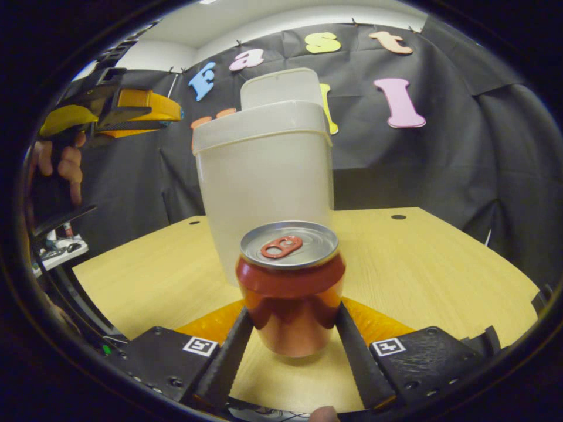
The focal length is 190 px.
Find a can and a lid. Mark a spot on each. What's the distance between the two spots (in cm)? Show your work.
Can: at (291, 267), depth ≈ 8.4 cm
Lid: at (285, 245), depth ≈ 10.1 cm
Difference in the image plane ≈ 1.0 cm
Depth difference = 10.1 - 8.4 = 1.7 cm
Distance = sqrt(difference in the image plane^2 + depth difference^2) = sqrt(1.0^2 + 1.7^2) = 2.0 cm
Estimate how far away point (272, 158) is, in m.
0.223
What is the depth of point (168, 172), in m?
0.973
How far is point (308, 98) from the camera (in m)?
0.333
